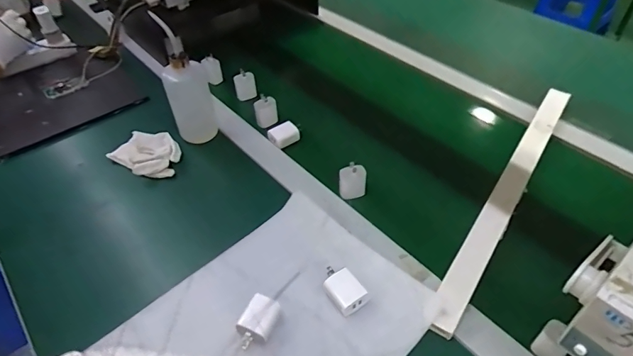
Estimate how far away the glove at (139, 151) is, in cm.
74.3
